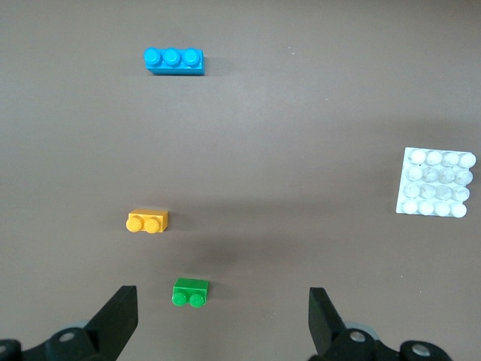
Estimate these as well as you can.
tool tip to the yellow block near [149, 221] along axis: 34.3 cm.
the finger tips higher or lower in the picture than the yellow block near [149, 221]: Lower.
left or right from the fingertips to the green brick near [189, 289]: Left.
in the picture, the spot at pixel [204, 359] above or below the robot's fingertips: Below.
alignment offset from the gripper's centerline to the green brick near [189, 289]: 9.0 cm to the left; 16.9 cm down.
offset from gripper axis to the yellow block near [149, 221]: 15.4 cm to the left; 3.4 cm down.
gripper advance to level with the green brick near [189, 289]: 36.5 cm.
